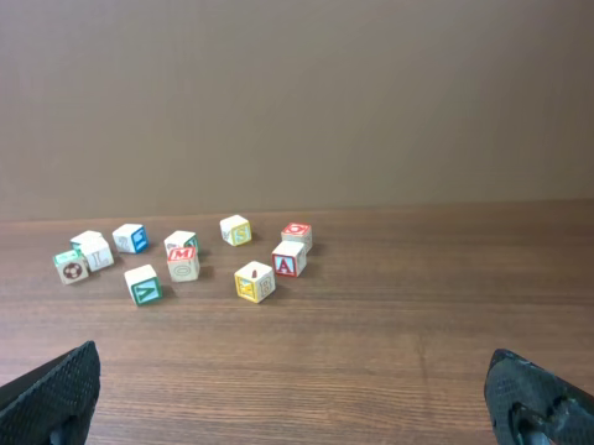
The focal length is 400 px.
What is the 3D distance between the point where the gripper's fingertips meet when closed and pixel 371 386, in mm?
248

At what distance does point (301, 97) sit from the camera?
0.56m

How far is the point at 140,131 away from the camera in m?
0.60

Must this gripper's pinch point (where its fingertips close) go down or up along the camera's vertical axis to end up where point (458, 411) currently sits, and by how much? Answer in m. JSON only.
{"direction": "down", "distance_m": 0.102}

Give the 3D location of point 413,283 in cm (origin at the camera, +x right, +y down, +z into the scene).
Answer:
(12.6, 6.6, 43.3)

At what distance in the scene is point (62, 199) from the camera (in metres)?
0.67

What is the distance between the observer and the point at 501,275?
43.5 centimetres

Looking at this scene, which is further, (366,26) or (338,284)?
(366,26)

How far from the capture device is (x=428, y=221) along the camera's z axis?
56.0 centimetres

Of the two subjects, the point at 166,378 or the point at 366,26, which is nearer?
the point at 166,378

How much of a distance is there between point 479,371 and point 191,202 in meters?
0.48

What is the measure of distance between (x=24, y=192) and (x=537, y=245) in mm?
778

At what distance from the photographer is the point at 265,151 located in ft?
1.98

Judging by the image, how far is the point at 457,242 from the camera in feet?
1.66

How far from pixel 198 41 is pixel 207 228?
0.26 metres

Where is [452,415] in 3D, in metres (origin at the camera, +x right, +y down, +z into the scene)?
(0.111, 0.139, 0.287)

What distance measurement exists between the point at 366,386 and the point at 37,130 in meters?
0.61

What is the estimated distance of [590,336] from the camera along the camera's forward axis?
1.126 feet

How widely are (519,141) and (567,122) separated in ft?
0.21

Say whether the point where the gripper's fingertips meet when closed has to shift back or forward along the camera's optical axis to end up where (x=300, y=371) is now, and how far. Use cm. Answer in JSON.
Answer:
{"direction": "forward", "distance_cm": 24.1}

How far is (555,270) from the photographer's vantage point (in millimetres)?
434

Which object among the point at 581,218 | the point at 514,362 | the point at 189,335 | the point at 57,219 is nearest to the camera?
the point at 514,362

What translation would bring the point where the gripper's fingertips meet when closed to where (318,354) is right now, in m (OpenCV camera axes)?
(0.020, 0.081, 0.257)

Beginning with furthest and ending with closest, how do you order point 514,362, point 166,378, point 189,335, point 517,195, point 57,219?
1. point 57,219
2. point 517,195
3. point 189,335
4. point 166,378
5. point 514,362

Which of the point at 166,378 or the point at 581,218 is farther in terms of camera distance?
the point at 581,218

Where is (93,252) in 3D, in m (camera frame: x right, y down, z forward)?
(-0.257, 0.038, 0.502)

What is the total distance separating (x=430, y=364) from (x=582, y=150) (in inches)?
16.90
